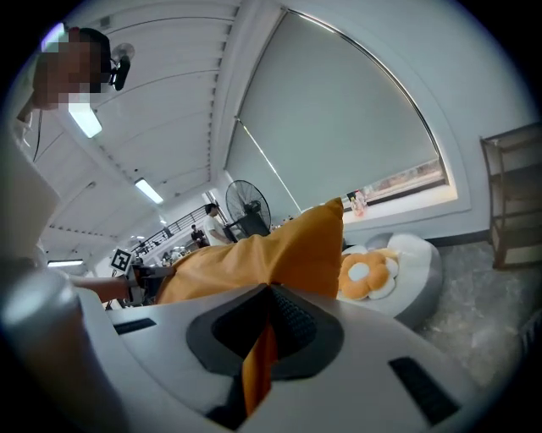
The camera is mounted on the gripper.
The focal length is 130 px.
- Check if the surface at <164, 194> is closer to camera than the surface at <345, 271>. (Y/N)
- N
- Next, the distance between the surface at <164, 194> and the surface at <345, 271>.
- 423 cm or so.
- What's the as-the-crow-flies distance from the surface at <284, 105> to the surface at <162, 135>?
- About 195 cm.
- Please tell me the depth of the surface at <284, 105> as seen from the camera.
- Approximately 116 cm.
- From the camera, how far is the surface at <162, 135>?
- The surface at <162, 135> sits about 148 cm away.
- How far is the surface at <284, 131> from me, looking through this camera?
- 139 cm, roughly.
